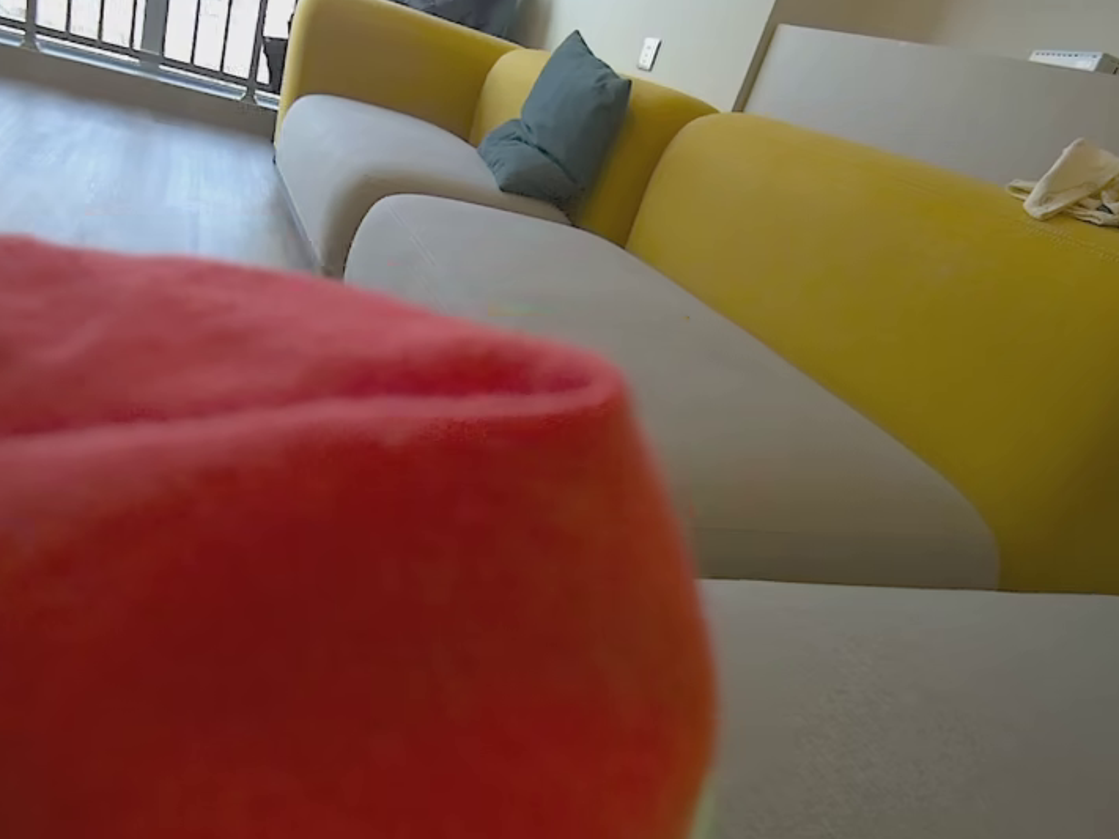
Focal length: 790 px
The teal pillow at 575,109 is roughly 33 cm across.
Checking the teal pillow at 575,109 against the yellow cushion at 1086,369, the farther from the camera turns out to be the teal pillow.
